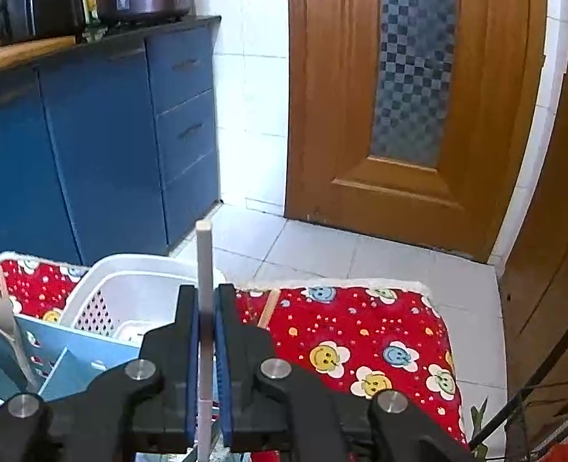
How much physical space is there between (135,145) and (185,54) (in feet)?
1.190

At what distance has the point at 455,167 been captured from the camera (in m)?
1.226

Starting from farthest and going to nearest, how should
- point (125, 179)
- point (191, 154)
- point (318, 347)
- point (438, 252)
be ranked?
point (438, 252), point (191, 154), point (125, 179), point (318, 347)

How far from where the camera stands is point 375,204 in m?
1.393

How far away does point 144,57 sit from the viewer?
907 millimetres

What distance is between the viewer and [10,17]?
2.159 feet

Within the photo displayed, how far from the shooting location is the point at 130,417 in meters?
0.062

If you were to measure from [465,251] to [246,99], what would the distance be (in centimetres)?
103.1

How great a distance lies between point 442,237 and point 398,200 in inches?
9.24

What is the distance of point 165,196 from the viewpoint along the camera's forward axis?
3.925ft

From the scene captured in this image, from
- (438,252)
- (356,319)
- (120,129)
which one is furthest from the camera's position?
(438,252)

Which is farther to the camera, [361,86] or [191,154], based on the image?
[191,154]

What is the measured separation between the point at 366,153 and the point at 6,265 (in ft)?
3.814

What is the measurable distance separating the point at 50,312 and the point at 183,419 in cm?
39.4

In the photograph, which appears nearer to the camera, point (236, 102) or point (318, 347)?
point (318, 347)

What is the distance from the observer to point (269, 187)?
154.2 cm

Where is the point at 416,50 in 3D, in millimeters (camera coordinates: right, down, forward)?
(449, -553, 1066)

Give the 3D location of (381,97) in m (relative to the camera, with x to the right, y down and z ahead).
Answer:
(0.338, -0.431, 1.185)

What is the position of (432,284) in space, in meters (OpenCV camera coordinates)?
(0.542, 0.195, 1.293)

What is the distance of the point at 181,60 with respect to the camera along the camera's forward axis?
42.66 inches

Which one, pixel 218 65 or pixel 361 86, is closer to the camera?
pixel 361 86

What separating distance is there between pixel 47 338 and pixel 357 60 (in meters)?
1.183

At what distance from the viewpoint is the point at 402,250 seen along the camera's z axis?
1.432 m
